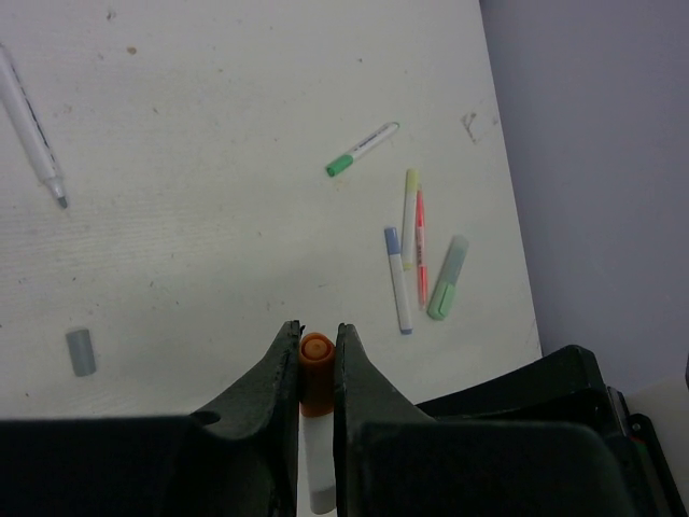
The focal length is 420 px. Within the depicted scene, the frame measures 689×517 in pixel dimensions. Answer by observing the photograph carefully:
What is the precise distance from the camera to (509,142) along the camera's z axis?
0.711m

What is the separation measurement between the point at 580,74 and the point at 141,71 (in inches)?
23.46

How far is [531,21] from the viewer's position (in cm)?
65.3

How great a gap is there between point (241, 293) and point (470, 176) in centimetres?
38.3

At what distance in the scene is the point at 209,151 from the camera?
35.6 centimetres

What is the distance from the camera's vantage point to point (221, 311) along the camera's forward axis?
1.151ft

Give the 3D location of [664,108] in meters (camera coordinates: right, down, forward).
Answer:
(0.415, -0.203, 0.550)

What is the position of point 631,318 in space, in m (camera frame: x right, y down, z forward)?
(0.420, 0.085, 0.623)

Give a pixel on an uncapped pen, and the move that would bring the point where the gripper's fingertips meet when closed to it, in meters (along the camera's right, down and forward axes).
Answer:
(32, 123), offset (-0.205, -0.117, 0.130)

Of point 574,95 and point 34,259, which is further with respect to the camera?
point 574,95

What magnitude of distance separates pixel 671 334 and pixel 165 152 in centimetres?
68.3

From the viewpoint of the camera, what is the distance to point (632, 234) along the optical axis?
1.975 feet

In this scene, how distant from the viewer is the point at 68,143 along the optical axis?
0.955 ft

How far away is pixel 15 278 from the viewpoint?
26.7 cm

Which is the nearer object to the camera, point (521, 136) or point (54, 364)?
point (54, 364)

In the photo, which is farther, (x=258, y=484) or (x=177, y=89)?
(x=177, y=89)

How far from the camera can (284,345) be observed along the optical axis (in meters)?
0.118

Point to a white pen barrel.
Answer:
(320, 464)

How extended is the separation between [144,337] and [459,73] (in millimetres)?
534
